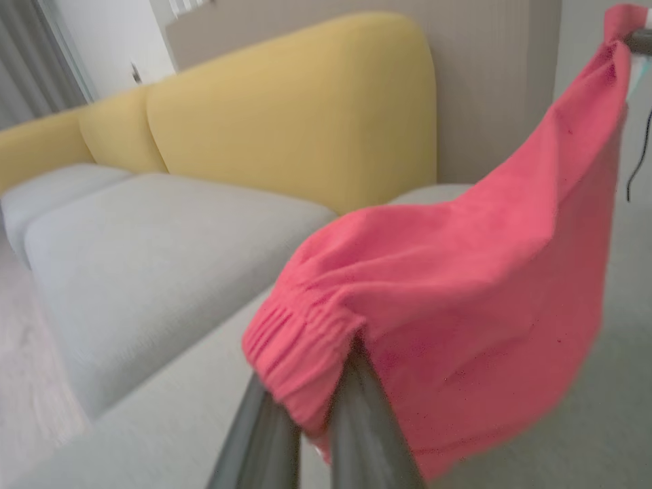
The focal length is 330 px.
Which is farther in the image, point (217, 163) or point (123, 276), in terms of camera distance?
point (217, 163)

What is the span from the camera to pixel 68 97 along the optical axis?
2.702 meters

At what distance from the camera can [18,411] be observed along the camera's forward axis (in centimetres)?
80.9

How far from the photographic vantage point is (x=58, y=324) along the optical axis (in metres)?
0.543

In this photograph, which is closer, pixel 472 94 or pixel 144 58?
pixel 472 94

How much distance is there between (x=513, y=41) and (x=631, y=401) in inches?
28.55

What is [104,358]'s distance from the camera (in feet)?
1.474

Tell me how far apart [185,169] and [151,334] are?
0.970 m

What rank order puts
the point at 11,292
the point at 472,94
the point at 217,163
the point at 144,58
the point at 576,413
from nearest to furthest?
the point at 576,413
the point at 472,94
the point at 217,163
the point at 11,292
the point at 144,58

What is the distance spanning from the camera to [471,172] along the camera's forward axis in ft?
2.877

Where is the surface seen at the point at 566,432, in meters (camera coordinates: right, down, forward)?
(0.164, 0.129, 0.221)

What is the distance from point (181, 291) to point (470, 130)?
2.455 ft

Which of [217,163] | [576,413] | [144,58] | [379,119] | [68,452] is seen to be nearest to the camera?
[576,413]

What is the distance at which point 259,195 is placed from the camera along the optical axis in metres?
0.845

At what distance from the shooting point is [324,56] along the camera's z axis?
65.7 centimetres

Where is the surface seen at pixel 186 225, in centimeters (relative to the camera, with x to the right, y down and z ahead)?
(-30.2, -4.1, 70.8)

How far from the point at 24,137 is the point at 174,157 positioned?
1.454 m

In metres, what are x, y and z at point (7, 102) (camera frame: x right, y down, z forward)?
(-2.470, -1.114, 2.418)

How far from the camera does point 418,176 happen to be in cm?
82.2

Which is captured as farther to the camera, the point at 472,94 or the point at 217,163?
the point at 217,163

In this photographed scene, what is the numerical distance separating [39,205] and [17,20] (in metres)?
2.183

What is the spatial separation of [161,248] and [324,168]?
1.261 ft

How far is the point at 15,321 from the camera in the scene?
1.206 m
